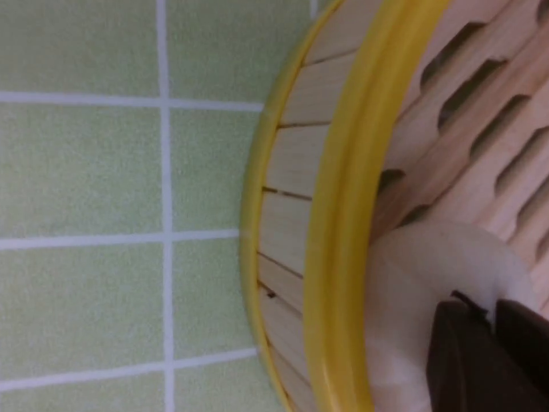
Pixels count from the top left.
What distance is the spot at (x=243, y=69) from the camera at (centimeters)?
16 centimeters.
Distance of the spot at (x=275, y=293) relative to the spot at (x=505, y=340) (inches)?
2 inches.
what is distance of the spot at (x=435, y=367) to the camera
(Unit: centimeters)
11 centimeters.
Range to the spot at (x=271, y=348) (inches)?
6 inches.
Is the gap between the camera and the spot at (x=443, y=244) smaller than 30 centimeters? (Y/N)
Y.
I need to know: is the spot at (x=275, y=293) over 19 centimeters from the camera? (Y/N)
N.
